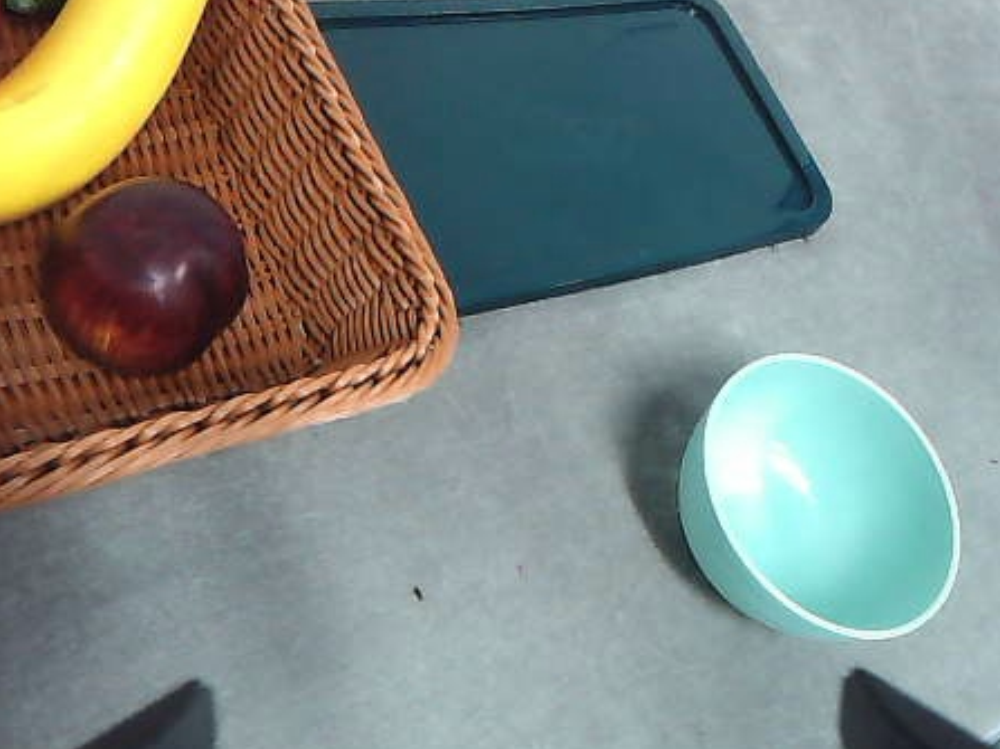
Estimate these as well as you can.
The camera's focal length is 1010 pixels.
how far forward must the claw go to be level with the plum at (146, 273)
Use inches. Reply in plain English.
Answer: The along-axis distance from the fingertips to the plum at (146, 273) works out to 8.2 inches.
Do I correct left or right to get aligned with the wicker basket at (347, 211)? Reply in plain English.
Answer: For alignment with the wicker basket at (347, 211), the direction of travel is left.
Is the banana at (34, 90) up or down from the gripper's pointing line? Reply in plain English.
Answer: In the tool frame, the vertical direction toward the banana at (34, 90) is up.
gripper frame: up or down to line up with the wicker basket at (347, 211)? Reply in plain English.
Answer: For pointing at the wicker basket at (347, 211), the required vertical shift in the end effector's frame is up.
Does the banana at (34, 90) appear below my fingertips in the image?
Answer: No.
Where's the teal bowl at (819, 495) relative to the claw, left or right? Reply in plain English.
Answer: Relative to the gripper, the teal bowl at (819, 495) is on the right.
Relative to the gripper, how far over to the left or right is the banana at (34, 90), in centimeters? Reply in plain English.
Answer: The arm's lateral step to align the jaws with the banana at (34, 90) is 16.4 centimeters to the left.
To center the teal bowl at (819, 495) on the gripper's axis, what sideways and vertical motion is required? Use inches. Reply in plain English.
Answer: The in-plane displacement from the gripper axis to the teal bowl at (819, 495) amounts to 5.1 inches to the right and 4.1 inches down.
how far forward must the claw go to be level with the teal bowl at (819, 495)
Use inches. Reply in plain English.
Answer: The axial distance from the jaws to the teal bowl at (819, 495) is 12.5 inches.
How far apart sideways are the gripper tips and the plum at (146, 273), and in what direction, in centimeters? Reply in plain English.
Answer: To be in line with the plum at (146, 273), the fingertips should slide 11.9 centimeters to the left.
